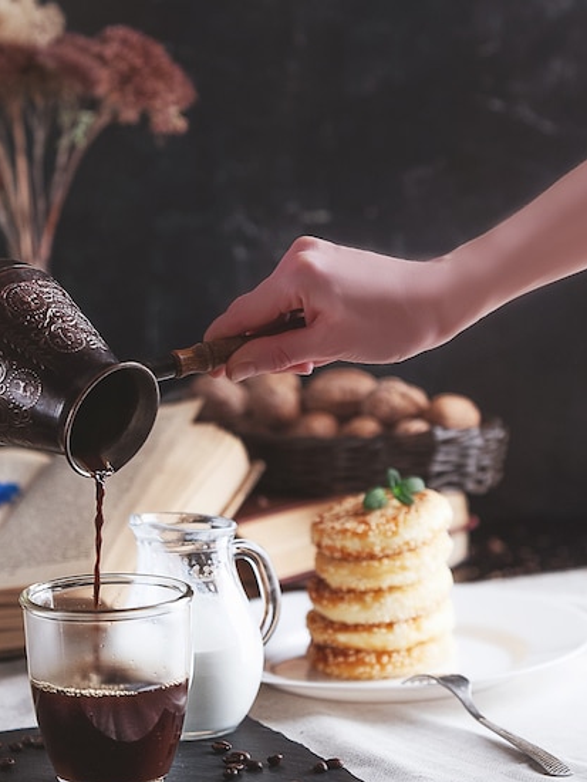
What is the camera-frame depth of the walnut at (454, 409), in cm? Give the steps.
Opposite edges: (427, 412), (480, 412)
Real size across the view: about 10.4 cm
Size in the image = 480 - 427 = 53 px
Focal length: about 1310 px
Depth = focal length * real size / size in the image = 1310 * 10.4 / 53 = 257.1 cm
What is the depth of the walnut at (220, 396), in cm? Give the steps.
Opposite edges: (193, 391), (246, 391)
Real size across the view: about 11.3 cm
Size in the image = 246 - 193 = 53 px
Depth = focal length * real size / size in the image = 1310 * 11.3 / 53 = 279.3 cm
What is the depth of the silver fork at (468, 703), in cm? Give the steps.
Opposite edges: (416, 675), (571, 773)
Real size across the view: about 21.2 cm
Size in the image = sqrt((571 - 416)^2 + (773 - 675)^2) = 183 px
Depth = focal length * real size / size in the image = 1310 * 21.2 / 183 = 151.8 cm
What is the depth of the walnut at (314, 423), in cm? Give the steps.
Opposite edges: (289, 428), (338, 431)
Real size across the view: about 9.7 cm
Size in the image = sqrt((338 - 289)^2 + (431 - 428)^2) = 49 px
Depth = focal length * real size / size in the image = 1310 * 9.7 / 49 = 259.3 cm
